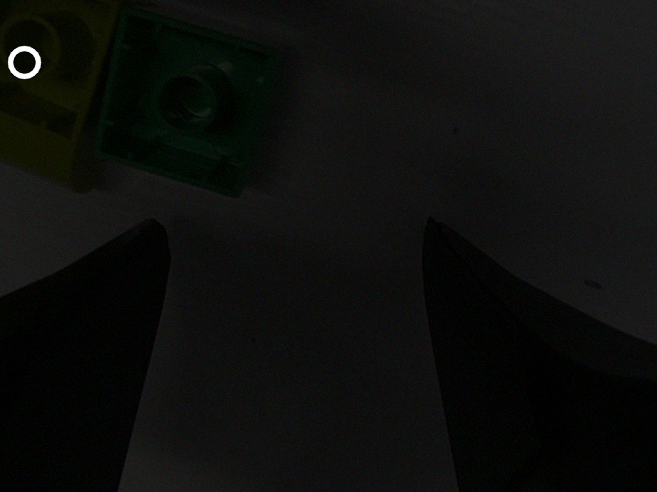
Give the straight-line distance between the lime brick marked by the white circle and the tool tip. about 0.070 m
